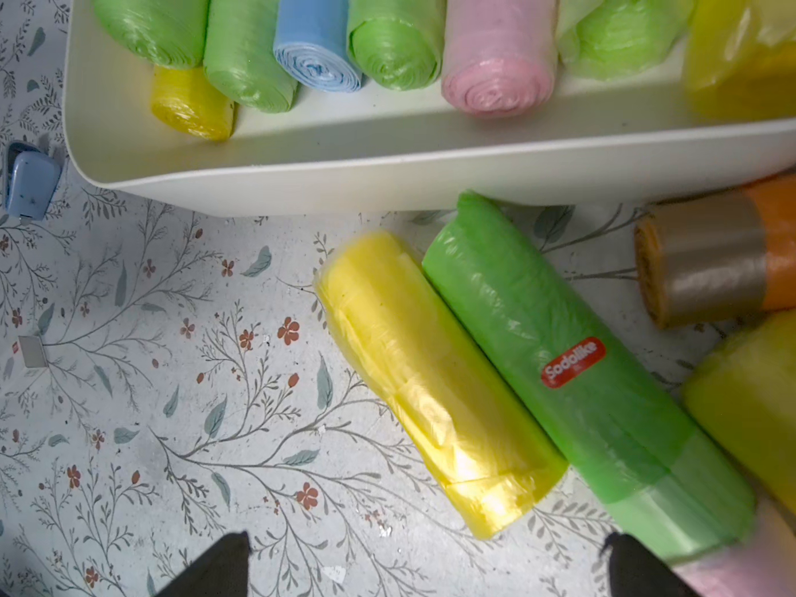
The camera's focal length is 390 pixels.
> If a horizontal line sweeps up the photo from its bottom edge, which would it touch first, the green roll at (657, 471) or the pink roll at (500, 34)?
the green roll
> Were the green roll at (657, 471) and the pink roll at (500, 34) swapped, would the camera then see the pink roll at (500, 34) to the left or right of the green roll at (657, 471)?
right
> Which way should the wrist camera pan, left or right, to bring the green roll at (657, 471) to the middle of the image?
right
